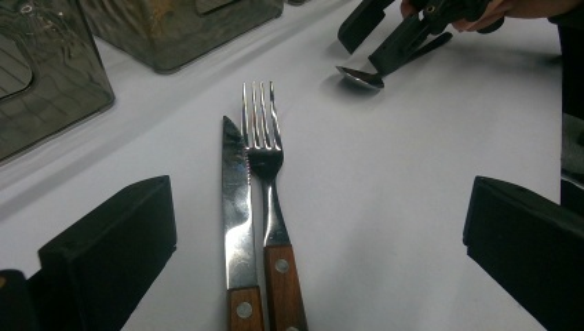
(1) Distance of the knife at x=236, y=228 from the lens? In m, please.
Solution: 0.142m, roughly.
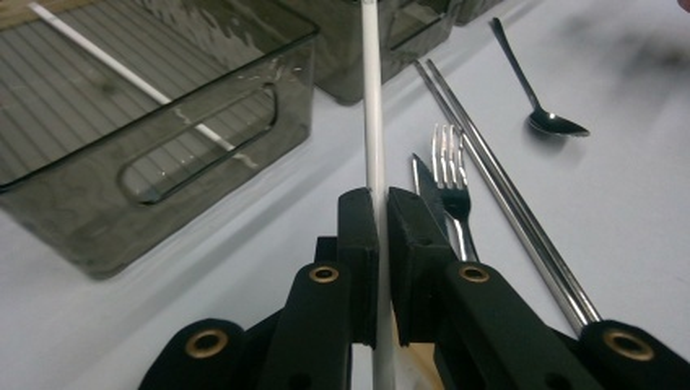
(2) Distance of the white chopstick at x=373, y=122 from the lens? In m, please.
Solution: 0.111m, roughly.
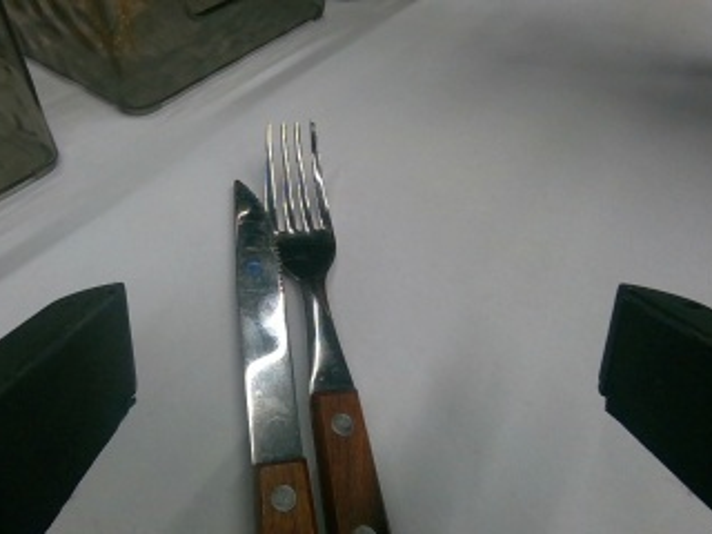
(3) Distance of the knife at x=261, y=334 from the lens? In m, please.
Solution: 0.143m, roughly.
